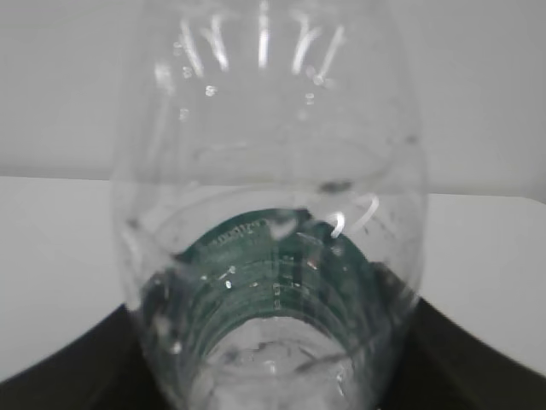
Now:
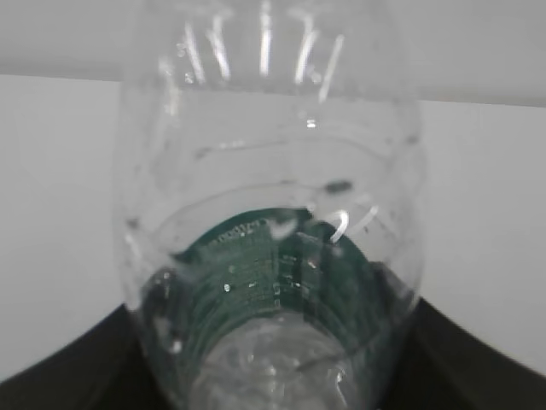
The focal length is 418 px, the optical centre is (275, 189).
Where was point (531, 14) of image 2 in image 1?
[441, 136]
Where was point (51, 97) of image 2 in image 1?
[108, 198]
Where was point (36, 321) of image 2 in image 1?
hidden
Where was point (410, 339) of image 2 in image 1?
on the gripper
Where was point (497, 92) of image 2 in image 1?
[428, 185]
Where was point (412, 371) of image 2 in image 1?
on the gripper
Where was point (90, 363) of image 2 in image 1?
on the gripper
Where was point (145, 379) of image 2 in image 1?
on the gripper
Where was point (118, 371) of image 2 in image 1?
on the gripper
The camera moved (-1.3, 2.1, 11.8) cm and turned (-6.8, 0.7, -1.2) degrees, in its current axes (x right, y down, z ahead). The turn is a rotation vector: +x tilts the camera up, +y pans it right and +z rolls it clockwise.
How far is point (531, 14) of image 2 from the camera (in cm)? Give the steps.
Same point in image 1: (441, 136)
Lens distortion: small
Corrected for the turn = (441, 136) rotated by (6.8, -0.7, 1.2) degrees = (440, 89)
Disparity in x = 440 - 531 = -91 px
Pixels from centre = 440 - 275 = 165 px
Depth = (focal length * move right - pixels from centre * move ahead) / disparity = (418 * (-1.3) - 165 * 11.8) / (-91) = (-543.4 - 1947) / (-91) = -2490.4 / (-91) = 27.4 cm
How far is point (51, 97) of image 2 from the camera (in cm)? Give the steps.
Same point in image 1: (108, 198)
Lens distortion: small
Corrected for the turn = (108, 198) rotated by (6.8, -0.7, 1.2) degrees = (102, 145)
Disparity in x = 102 - 51 = 51 px
Pixels from centre = 102 - 275 = -173 px
Depth = (focal length * move right - pixels from centre * move ahead) / disparity = (418 * (-1.3) - (-173) * 11.8) / 51 = (-543.4 - (-2041.4)) / 51 = 1498 / 51 = 29.4 cm
